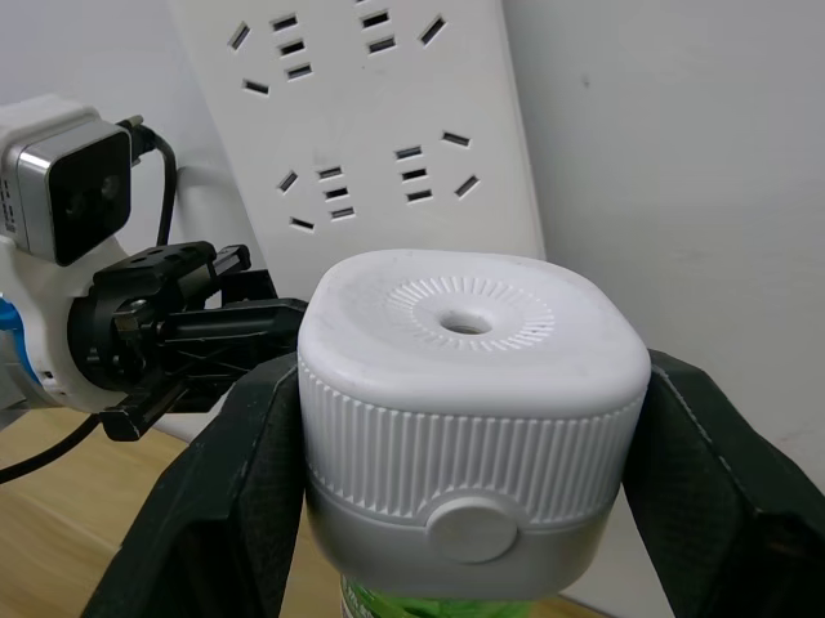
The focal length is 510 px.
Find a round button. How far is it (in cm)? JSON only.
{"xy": [471, 531], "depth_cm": 7.1}
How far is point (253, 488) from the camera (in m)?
0.06
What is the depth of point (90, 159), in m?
0.15
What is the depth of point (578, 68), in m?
0.16
